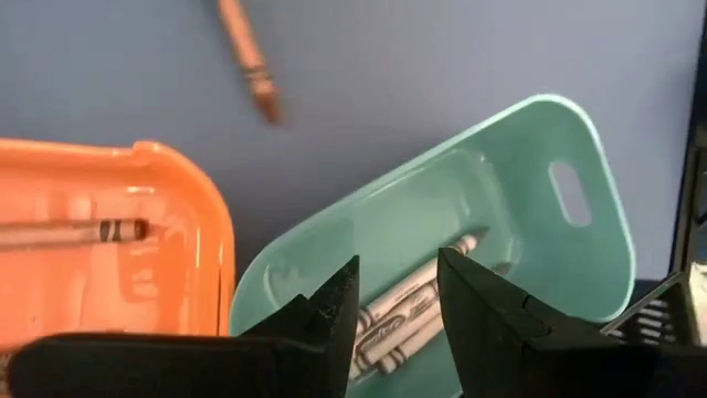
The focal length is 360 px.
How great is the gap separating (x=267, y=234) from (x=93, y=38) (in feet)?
0.334

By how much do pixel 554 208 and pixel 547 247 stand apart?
0.80 inches

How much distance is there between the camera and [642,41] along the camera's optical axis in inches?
9.34

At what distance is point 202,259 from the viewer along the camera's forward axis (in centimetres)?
14.7

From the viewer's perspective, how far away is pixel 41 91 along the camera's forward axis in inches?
5.14

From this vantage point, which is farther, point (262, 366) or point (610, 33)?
point (610, 33)

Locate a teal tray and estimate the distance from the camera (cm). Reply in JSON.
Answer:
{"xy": [530, 231], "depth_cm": 19.4}

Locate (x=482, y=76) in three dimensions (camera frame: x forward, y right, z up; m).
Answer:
(0.196, 0.069, 0.069)

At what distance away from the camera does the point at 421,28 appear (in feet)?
0.597

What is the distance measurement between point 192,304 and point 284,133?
83 mm

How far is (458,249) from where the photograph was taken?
186mm

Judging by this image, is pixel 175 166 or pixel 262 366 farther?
pixel 175 166

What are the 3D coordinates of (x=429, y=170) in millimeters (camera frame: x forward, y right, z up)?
(182, 37, 16)

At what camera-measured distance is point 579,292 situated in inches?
6.51

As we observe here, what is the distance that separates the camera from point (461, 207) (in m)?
0.189

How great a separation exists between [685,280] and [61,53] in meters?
0.391

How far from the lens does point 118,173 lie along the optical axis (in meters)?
0.128

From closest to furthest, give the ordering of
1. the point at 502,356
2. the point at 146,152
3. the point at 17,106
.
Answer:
the point at 502,356 → the point at 146,152 → the point at 17,106

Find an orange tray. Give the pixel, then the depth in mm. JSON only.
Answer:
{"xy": [166, 221], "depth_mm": 143}
